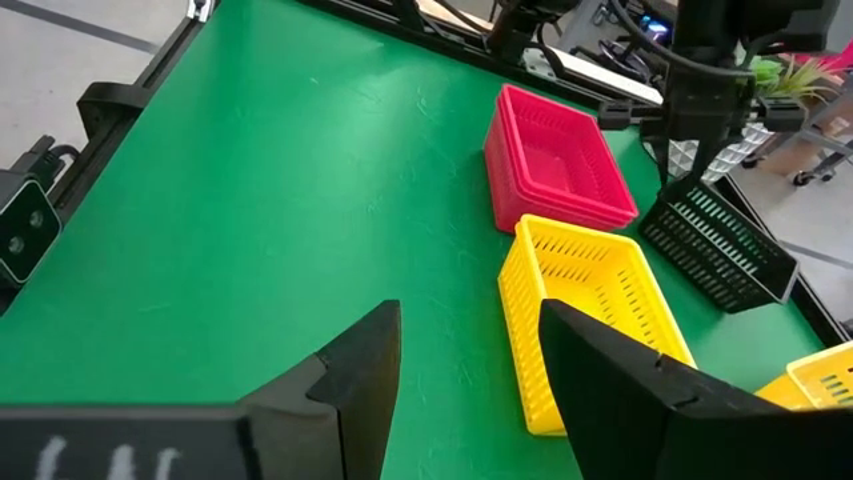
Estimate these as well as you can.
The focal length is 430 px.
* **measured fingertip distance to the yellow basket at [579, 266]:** 27 cm
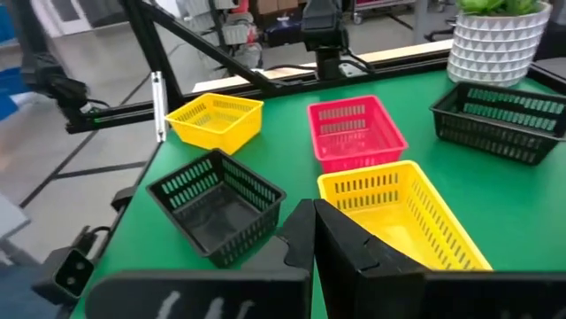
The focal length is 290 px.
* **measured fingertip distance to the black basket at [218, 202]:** 30 cm
